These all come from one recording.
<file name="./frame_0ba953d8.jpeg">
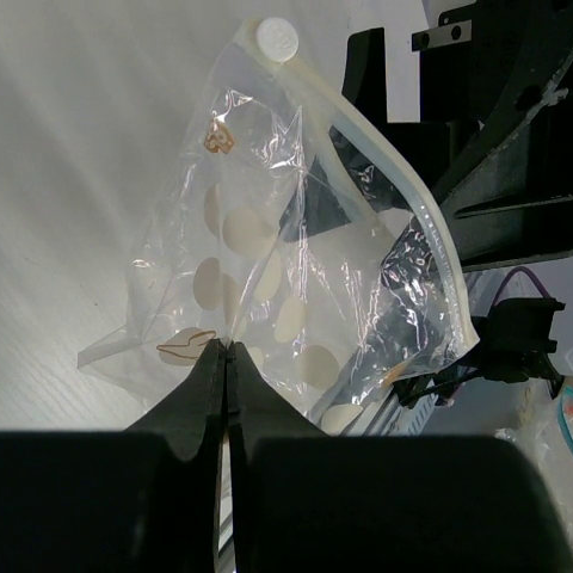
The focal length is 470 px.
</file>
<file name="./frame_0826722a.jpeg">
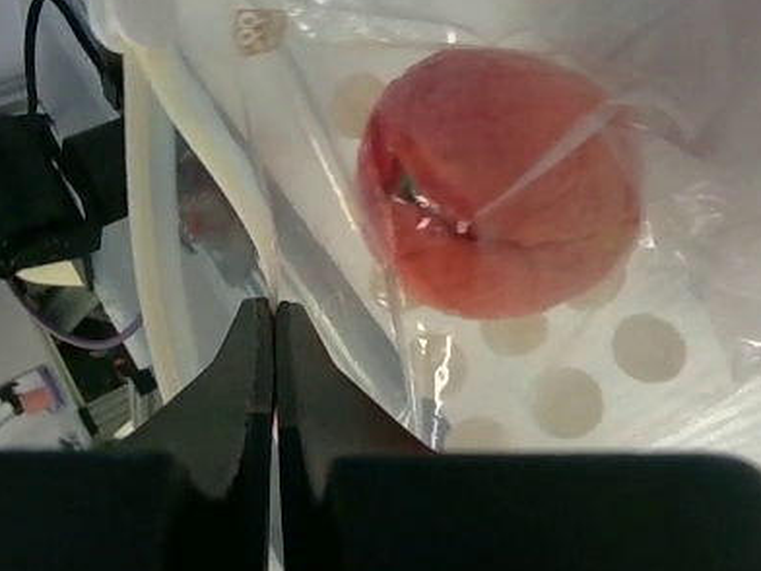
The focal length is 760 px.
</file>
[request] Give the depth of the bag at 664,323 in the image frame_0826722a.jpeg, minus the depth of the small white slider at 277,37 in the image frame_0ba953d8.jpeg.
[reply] 2.0 in
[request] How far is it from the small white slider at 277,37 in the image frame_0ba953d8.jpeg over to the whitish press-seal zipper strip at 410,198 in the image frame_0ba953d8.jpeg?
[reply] Approximately 3.0 in
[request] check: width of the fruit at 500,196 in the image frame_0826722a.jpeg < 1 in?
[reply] No
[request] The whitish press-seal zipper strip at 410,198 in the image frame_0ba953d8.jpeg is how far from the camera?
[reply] Approximately 6.9 in
